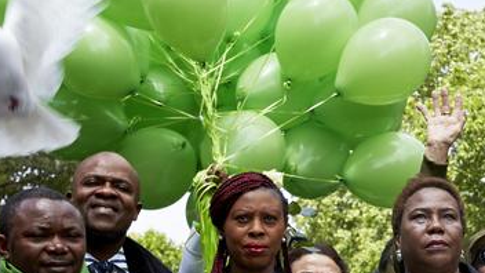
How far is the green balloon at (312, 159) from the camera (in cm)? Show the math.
Edges: (311, 120), (311, 198)
Real size ≈ 35.4 cm
Size in pixels = 198 - 120 = 78 px
Focal length ≈ 1440 px
Distance from the camera = focal length × real size / size in pixels = 1440 × 35.4 / 78 = 653.5 cm
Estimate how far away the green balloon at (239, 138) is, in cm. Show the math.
Edges: (203, 145), (286, 145)
Real size ≈ 34.0 cm
Size in pixels = 286 - 203 = 83 px
Distance from the camera = focal length × real size / size in pixels = 1440 × 34.0 / 83 = 589.9 cm
